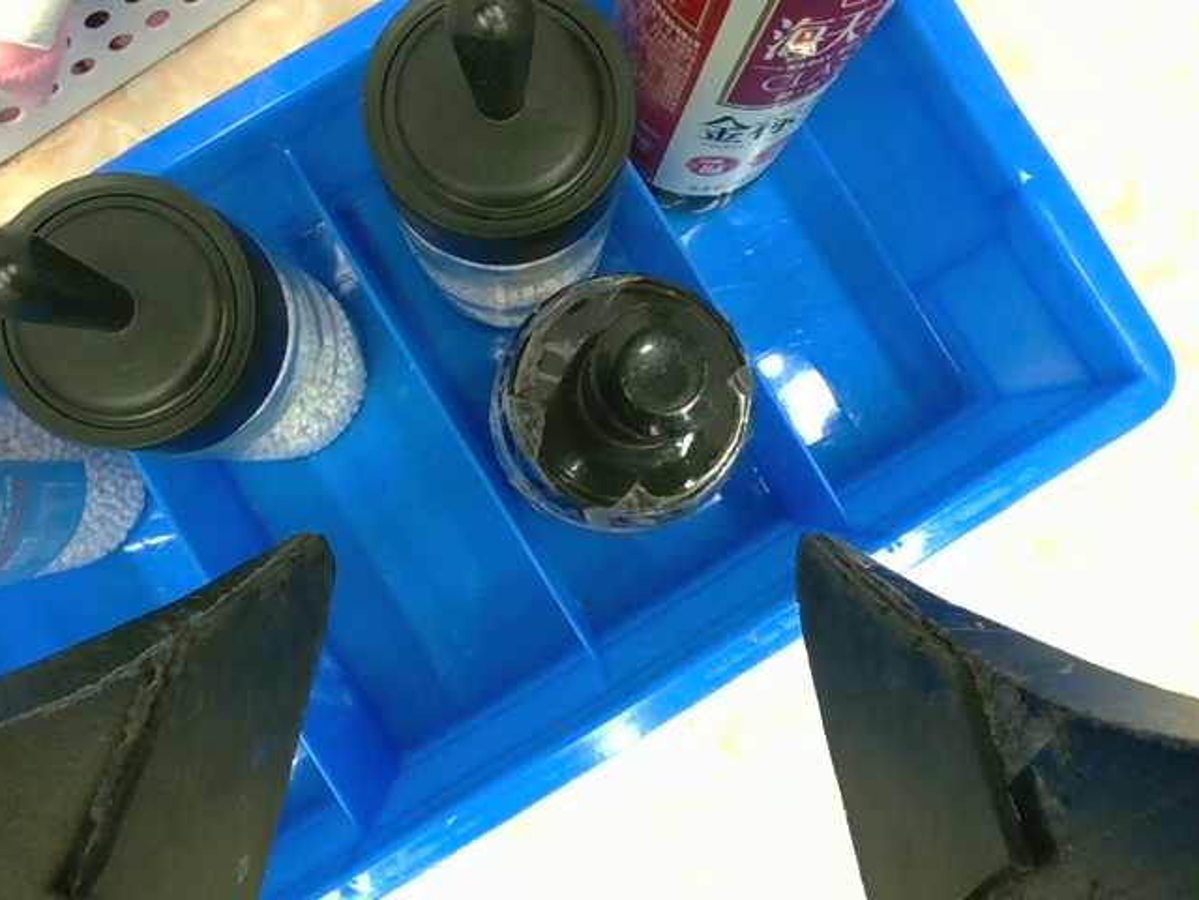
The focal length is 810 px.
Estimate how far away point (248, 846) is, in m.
0.109
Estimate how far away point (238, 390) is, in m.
0.185
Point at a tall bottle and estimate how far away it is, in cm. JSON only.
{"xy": [737, 60], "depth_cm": 17.9}
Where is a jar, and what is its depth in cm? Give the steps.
Position in the image: (169, 345)
Edges: (151, 450), (178, 189)
Span in pixels = √((178 − 151)² + (450 − 189)²) = 262 px
True span ≈ 5.8 cm
Depth = focal length × true span ÷ span in pixels = 810 × 5.8 ÷ 262 = 17.9 cm
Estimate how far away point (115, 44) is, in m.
0.272
